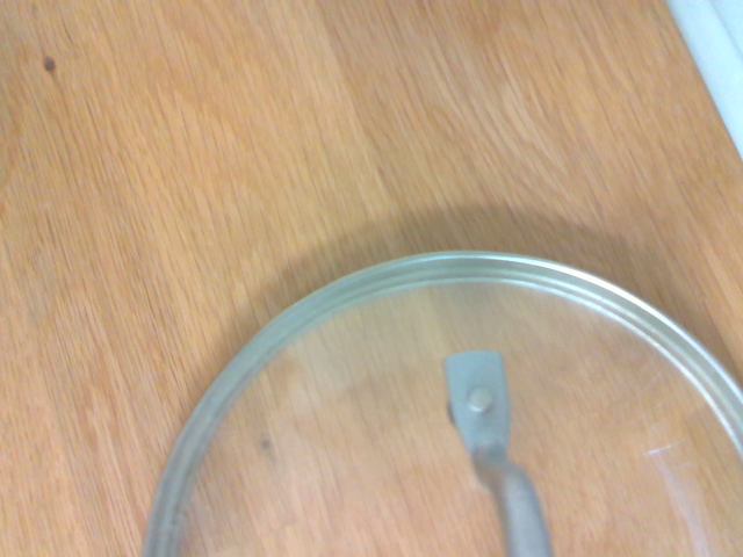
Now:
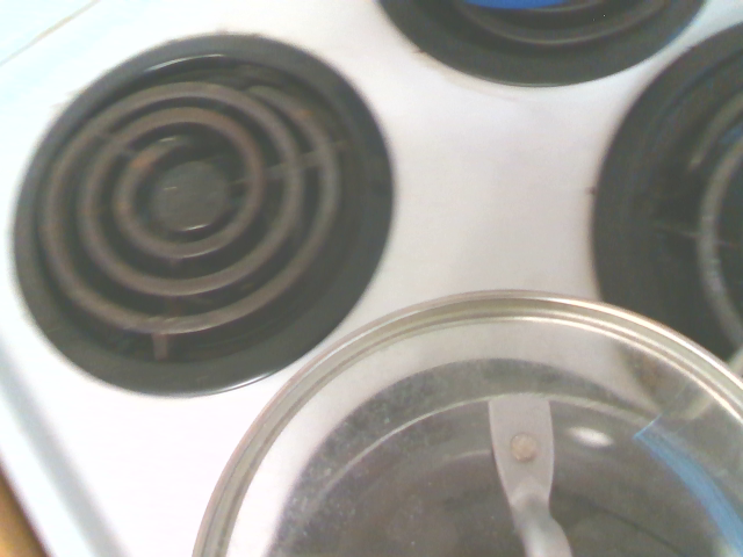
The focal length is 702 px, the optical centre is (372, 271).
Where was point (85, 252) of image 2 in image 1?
out of view
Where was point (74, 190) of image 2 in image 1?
out of view
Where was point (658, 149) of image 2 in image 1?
out of view
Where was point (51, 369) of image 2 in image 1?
out of view
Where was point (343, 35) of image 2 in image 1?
out of view
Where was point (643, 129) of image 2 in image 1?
out of view
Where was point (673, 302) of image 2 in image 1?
out of view
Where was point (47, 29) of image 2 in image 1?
out of view
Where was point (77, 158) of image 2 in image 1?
out of view
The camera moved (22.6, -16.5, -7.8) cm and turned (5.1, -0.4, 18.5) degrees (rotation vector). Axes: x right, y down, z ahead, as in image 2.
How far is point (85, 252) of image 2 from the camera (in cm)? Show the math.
In image 1: out of view, so can't triangulate
Depth ≈ 31.9 cm
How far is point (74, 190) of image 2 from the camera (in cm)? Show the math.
In image 1: out of view, so can't triangulate
Depth ≈ 33.0 cm
